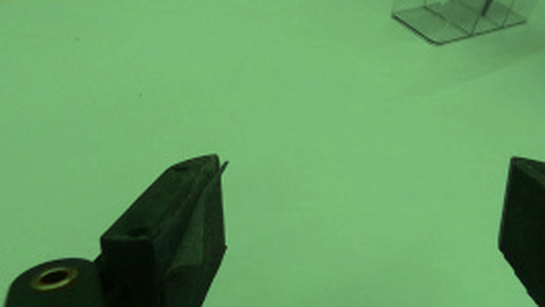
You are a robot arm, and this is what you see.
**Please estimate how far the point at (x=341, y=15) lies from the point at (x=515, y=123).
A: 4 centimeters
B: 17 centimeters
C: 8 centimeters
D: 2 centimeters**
B

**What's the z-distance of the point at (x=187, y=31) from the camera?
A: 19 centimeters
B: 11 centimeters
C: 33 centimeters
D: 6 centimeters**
C

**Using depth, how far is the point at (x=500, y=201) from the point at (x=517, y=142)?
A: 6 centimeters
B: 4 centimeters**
A

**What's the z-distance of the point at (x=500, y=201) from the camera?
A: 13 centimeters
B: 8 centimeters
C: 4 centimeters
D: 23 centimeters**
D

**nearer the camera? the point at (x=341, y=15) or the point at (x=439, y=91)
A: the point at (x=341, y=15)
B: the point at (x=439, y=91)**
B

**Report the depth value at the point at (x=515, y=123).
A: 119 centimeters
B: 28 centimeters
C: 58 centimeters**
B

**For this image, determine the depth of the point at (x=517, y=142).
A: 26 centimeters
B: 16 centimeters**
A

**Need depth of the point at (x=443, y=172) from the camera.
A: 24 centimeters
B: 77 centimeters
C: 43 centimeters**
A

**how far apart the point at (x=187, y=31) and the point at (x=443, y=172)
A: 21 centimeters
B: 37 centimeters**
A

